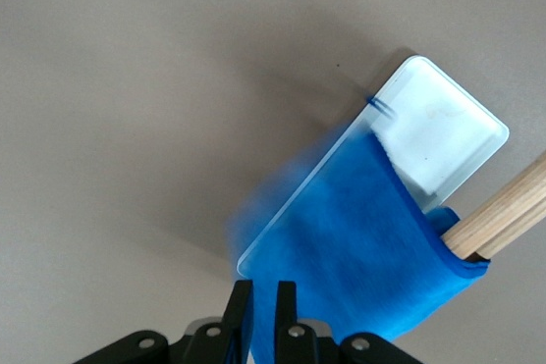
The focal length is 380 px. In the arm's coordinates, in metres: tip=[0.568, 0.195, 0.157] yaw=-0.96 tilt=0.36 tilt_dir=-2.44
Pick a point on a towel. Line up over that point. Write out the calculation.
Towel: pixel (373, 249)
Where the gripper would land: (267, 164)
Gap right in the image ≈ 0.063 m
Gap up in the image ≈ -0.010 m
Image right, in the arm's axes = (cos(yaw), sin(yaw)) = (cos(-0.96), sin(-0.96)) = (0.574, -0.819)
Image up, in the arm's axes = (-sin(yaw), cos(yaw)) = (0.819, 0.574)
Move = gap right × image right + gap up × image up = 0.063 × (0.574, -0.819) + (-0.010) × (0.819, 0.574) = (0.028, -0.057) m
Target = tip + move = (0.568, 0.195) + (0.028, -0.057) = (0.596, 0.138) m
Distance to move = √(0.028² + (-0.057)²) = 0.064 m
Lined up before the move (within 0.02 m)? 0.064 ≥ 0.02, so no
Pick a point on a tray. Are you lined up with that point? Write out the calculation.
Tray: pixel (443, 130)
Where the gripper would land: (267, 164)
Gap right in the image ≈ 0.140 m
Gap up in the image ≈ 0.027 m
Image right, in the arm's axes = (cos(yaw), sin(yaw)) = (cos(-0.96), sin(-0.96)) = (0.574, -0.819)
Image up, in the arm's axes = (-sin(yaw), cos(yaw)) = (0.819, 0.574)
Move = gap right × image right + gap up × image up = 0.140 × (0.574, -0.819) + 0.027 × (0.819, 0.574) = (0.102, -0.099) m
Target = tip + move = (0.568, 0.195) + (0.102, -0.099) = (0.670, 0.096) m
Distance to move = √(0.102² + (-0.099)²) = 0.142 m
Lined up (within 0.02 m)? 0.142 ≥ 0.02, so no
